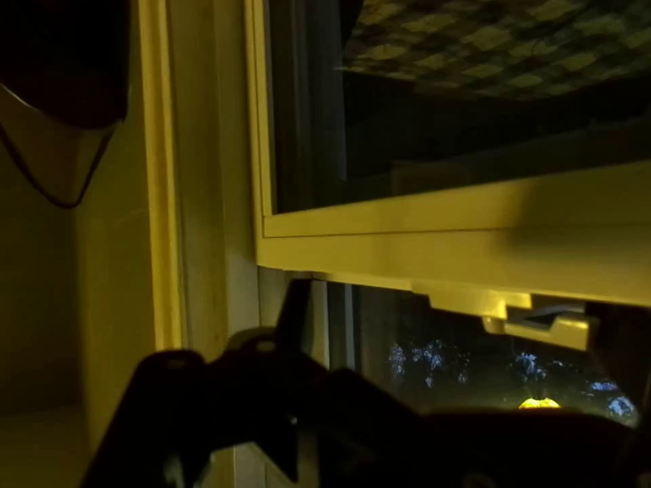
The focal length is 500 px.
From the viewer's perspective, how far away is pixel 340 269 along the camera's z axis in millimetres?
244

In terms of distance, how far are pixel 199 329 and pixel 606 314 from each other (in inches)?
10.98

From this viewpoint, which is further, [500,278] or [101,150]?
[101,150]

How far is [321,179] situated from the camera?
33.6 centimetres

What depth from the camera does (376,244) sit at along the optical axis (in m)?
0.215

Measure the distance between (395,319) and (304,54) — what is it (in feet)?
0.620

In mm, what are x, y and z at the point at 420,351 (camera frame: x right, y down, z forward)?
(63, 72, 328)

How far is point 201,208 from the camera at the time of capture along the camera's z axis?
1.166ft

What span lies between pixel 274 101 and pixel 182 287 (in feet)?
0.468

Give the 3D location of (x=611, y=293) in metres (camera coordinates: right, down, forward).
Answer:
(0.072, 0.012, 0.122)

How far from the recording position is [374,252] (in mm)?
216

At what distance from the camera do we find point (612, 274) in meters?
0.121

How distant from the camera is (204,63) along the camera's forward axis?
0.351 metres

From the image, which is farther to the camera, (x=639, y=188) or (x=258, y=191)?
(x=258, y=191)

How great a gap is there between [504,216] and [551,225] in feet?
0.056

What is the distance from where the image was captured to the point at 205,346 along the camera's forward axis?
358 millimetres

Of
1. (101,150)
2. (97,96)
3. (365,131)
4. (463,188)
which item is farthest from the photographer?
(101,150)
